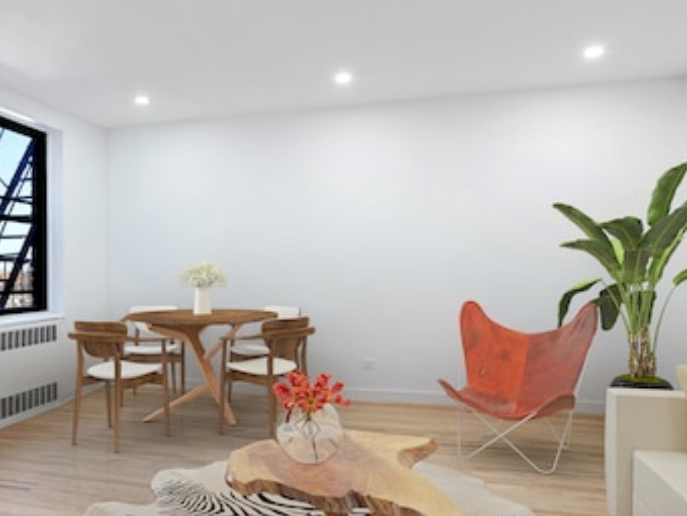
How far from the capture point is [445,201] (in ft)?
18.3

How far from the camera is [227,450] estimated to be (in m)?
3.97

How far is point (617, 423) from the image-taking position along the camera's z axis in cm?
295

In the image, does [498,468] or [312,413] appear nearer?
[312,413]

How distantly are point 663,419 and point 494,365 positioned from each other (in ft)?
5.28

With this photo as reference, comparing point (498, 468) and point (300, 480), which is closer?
point (300, 480)

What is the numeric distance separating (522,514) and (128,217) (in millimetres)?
4699

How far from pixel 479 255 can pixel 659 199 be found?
173cm

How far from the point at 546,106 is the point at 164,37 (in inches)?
132

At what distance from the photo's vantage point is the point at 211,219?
19.4 ft

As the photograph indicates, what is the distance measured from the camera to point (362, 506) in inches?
71.1

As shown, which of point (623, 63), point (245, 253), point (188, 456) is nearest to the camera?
point (188, 456)

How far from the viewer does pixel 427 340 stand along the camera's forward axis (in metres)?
5.54

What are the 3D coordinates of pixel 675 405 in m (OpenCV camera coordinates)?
(1.45, 0.67, 2.88)

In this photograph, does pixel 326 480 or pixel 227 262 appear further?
pixel 227 262

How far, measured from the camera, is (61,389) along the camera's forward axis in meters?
5.16

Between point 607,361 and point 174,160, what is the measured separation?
4.44 metres

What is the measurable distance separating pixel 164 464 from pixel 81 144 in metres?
3.56

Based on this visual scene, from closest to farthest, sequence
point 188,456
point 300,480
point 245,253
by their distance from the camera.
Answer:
1. point 300,480
2. point 188,456
3. point 245,253

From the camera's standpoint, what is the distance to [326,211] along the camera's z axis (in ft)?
18.8

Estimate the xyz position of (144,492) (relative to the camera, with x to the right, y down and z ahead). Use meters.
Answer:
(-1.13, 1.32, 3.11)

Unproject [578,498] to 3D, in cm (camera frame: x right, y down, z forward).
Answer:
(125, 132, 341)

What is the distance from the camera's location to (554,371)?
14.1 feet
